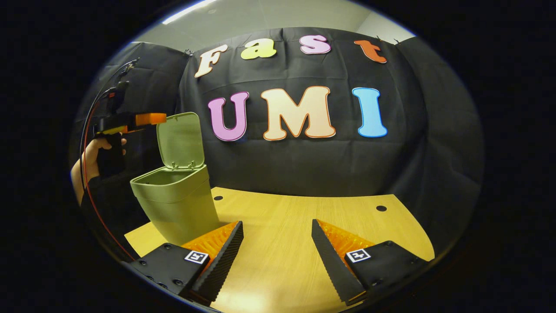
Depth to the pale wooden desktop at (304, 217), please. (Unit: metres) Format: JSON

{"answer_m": 0.548}

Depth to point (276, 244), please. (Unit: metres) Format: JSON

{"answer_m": 0.400}

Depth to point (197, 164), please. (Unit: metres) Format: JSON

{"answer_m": 0.424}

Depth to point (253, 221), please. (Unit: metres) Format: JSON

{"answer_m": 0.530}

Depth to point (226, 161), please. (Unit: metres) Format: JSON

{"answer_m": 0.837}

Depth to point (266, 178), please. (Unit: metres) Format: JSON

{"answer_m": 0.793}

